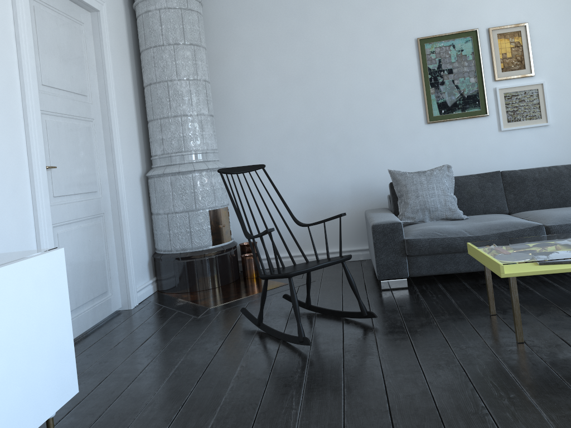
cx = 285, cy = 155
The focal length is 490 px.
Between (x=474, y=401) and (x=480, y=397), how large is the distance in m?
0.05

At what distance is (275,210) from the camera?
4.77m

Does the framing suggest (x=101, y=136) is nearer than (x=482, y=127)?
Yes

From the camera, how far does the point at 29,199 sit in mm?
2779

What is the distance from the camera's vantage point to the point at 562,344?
2.28 m

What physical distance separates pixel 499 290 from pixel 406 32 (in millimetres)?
2514

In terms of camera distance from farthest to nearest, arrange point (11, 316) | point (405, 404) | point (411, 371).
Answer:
point (411, 371)
point (405, 404)
point (11, 316)

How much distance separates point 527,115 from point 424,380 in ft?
10.6

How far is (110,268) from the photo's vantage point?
3.72 m

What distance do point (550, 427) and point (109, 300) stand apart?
9.77ft

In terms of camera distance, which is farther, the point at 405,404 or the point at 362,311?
the point at 362,311

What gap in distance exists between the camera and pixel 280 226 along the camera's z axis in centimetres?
477

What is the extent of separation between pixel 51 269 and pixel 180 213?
221 centimetres

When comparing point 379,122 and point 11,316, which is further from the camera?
point 379,122

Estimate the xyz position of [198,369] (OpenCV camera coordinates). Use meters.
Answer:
(-0.44, 1.08, 2.47)

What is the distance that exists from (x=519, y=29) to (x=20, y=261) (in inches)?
174

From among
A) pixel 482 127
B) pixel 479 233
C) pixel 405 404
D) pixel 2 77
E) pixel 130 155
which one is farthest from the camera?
pixel 482 127

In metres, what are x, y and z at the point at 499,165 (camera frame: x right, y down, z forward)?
(1.98, 0.09, 4.54)

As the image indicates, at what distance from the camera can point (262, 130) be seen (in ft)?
15.7

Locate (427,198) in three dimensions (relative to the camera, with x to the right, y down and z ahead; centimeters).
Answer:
(113, 35, 392)

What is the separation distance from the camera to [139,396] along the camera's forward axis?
2235mm

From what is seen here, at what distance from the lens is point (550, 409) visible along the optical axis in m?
1.75

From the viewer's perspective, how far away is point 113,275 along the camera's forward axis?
3750 mm
